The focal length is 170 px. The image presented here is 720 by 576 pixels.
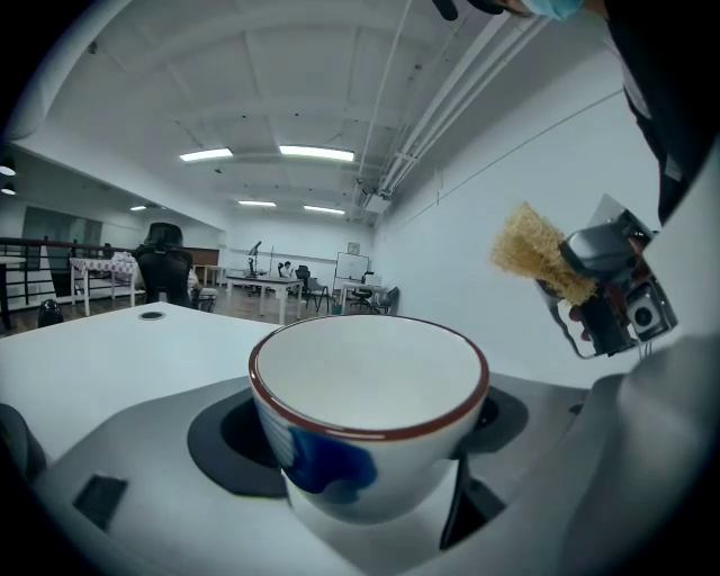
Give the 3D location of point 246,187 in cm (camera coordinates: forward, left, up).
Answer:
(437.6, 373.6, 316.5)

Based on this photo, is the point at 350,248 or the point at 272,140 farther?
the point at 350,248

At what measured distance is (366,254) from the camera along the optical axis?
237.86 inches

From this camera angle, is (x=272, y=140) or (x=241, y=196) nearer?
(x=272, y=140)

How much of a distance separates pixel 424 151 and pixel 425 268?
1746 mm

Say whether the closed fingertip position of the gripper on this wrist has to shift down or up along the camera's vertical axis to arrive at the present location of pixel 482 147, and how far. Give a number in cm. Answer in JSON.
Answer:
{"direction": "up", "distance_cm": 159.0}

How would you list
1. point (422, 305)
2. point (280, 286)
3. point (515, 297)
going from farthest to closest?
point (422, 305) → point (280, 286) → point (515, 297)

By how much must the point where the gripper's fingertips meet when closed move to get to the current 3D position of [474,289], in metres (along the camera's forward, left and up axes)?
(1.446, -1.119, 0.013)

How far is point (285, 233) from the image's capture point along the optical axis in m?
5.493

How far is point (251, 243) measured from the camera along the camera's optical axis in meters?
5.312

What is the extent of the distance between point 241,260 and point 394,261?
525.6 cm

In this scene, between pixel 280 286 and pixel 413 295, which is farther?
pixel 413 295

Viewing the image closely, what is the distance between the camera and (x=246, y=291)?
494.2 centimetres

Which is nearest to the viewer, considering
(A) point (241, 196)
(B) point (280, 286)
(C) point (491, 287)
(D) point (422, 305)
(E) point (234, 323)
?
(E) point (234, 323)

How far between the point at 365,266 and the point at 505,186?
501.2 centimetres

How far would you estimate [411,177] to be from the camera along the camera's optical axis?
321.0 cm

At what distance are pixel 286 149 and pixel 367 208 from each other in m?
2.740

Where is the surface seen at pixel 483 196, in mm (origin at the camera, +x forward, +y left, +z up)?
(1437, -1247, 934)

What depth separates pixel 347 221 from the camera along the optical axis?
583.7 cm

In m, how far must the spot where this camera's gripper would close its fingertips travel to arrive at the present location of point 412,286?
2.932

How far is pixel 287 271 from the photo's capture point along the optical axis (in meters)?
5.582

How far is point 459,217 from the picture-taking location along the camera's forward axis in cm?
181.9

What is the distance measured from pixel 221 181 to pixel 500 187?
6.589m

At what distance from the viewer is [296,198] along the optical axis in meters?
4.947

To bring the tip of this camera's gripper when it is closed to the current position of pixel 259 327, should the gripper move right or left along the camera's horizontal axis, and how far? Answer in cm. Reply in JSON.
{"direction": "left", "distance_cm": 23.8}

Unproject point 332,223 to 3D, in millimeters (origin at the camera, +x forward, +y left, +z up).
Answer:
(5749, 1095, 2210)

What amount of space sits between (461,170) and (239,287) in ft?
23.071
